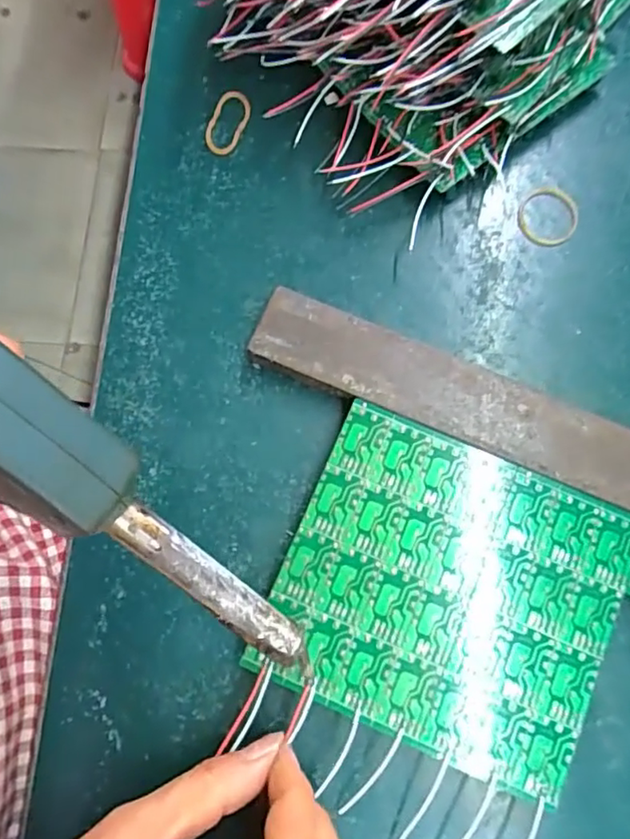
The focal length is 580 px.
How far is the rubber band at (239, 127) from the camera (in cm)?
30.5
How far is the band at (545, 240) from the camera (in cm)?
28.6
